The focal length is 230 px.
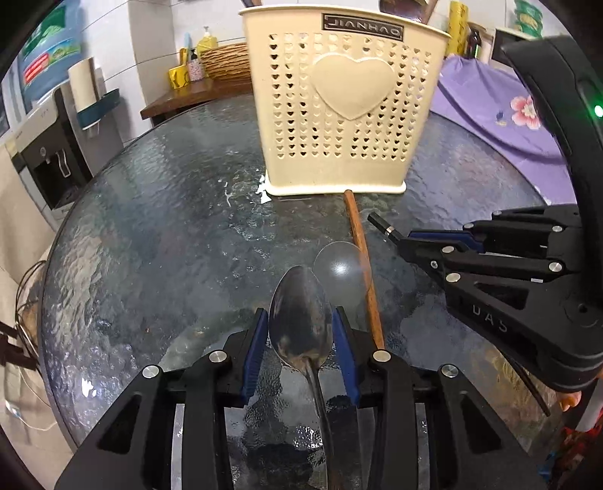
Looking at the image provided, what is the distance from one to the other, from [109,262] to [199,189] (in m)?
0.116

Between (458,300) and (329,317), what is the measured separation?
0.218 feet

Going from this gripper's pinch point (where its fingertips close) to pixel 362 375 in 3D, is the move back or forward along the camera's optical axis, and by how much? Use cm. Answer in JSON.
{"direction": "back", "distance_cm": 5.9}

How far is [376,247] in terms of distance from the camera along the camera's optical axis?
0.163 meters

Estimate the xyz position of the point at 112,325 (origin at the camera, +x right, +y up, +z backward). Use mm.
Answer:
(-140, -53, -123)

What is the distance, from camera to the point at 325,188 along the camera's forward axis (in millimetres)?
195

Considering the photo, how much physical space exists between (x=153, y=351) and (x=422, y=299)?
17.9cm

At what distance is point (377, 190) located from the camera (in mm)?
197

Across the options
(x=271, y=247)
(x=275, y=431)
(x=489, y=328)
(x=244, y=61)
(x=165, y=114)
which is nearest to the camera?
(x=489, y=328)

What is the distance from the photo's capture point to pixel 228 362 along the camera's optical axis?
0.247 feet

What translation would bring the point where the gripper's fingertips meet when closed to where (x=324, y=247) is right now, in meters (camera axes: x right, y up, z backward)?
(0.015, 0.039, -0.024)

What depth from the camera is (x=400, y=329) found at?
0.125 meters

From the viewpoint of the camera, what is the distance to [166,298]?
0.456ft

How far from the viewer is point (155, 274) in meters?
0.151

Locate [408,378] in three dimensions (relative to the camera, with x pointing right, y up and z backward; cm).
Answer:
(3.6, -4.2, -6.4)

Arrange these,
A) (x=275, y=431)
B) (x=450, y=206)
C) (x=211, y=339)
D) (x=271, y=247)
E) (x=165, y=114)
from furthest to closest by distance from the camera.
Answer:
1. (x=165, y=114)
2. (x=450, y=206)
3. (x=271, y=247)
4. (x=211, y=339)
5. (x=275, y=431)

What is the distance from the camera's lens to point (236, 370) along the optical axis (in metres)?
0.074

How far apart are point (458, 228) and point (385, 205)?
74 millimetres

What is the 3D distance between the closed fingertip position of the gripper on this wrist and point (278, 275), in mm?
32

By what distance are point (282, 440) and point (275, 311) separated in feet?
0.232

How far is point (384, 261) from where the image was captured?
0.511 feet

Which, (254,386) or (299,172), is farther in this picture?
(299,172)

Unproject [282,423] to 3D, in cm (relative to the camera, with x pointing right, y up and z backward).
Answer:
(-1.0, -8.7, -9.5)

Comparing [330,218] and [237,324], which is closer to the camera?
[237,324]

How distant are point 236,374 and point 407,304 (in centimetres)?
11.1

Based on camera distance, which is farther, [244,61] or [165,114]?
[165,114]

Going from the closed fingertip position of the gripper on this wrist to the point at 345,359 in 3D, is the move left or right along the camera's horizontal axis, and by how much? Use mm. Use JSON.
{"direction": "right", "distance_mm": 19}
